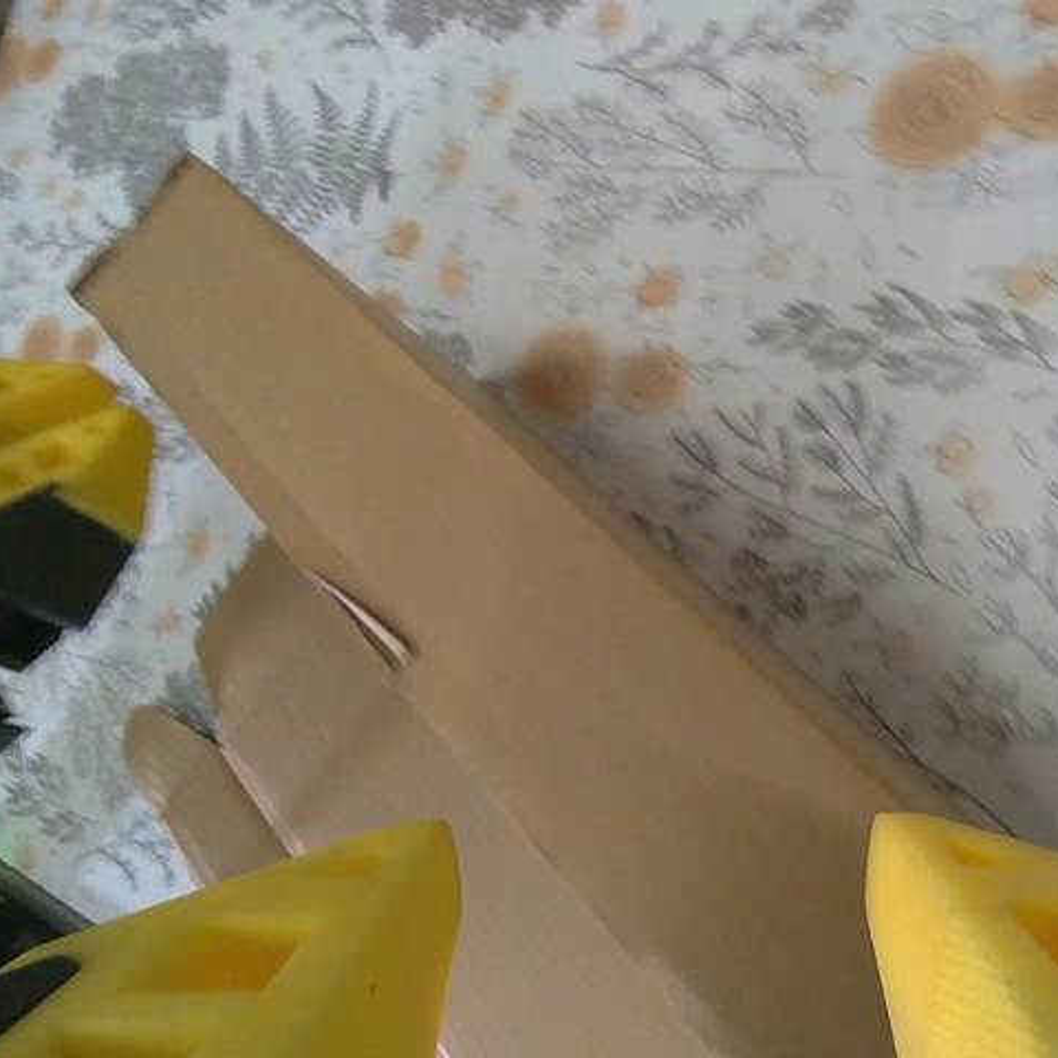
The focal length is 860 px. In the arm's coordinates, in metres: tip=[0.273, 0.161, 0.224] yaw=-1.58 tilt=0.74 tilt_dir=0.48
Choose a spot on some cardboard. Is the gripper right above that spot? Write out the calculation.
Cardboard: at (638, 761)
Going straight down, the gripper lands at: (792, 802)
Offset right in the image: about -0.026 m
Offset up in the image: about 0.007 m
Image right, in the arm's axes = (cos(yaw), sin(yaw)) = (cos(-1.58), sin(-1.58)) = (-0.009, -1.000)
Image up, in the arm's axes = (-sin(yaw), cos(yaw)) = (1.000, -0.009)
Move = offset right * image right + offset up * image up = -0.026 * (-0.009, -1.000) + 0.007 * (1.000, -0.009) = (0.007, 0.026) m
New position = tip + move = (0.273, 0.161) + (0.007, 0.026) = (0.280, 0.187) m
Distance to move = sqrt(0.007^2 + 0.026^2) = 0.027 m
Lined up (within 0.02 m)? 0.027 >= 0.02, so no
